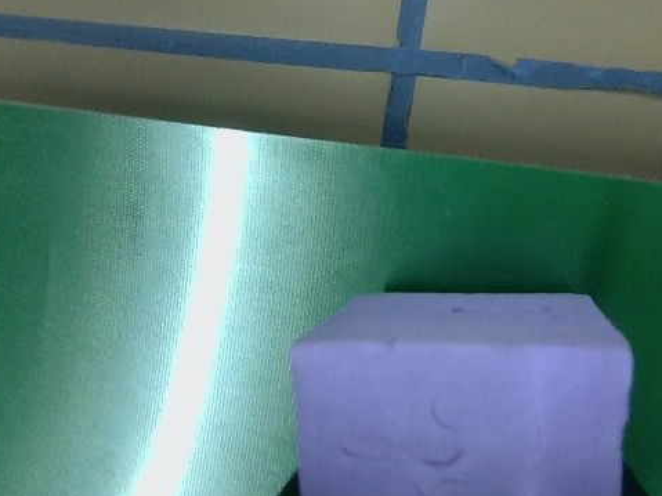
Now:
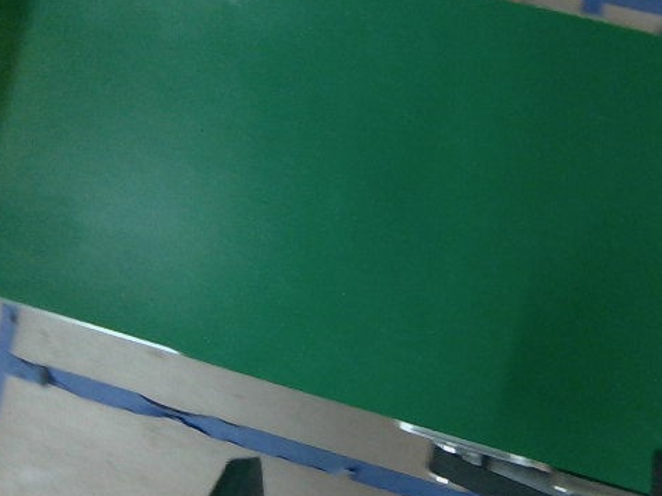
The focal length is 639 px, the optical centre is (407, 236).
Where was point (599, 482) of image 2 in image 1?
out of view
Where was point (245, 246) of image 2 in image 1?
out of view
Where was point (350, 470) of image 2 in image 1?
out of view
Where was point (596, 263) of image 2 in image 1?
out of view
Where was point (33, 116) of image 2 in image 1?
hidden
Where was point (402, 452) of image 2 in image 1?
out of view
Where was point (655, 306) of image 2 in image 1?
out of view
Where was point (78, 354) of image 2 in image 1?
out of view
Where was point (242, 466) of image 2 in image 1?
on the gripper
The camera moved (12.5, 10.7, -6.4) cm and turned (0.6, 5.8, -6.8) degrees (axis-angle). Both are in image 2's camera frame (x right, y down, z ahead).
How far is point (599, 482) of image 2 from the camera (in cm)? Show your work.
In image 1: out of view, so can't triangulate
Depth by eye ≈ 22.5 cm
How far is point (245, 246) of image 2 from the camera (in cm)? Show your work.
In image 1: out of view, so can't triangulate
Depth by eye ≈ 23.7 cm
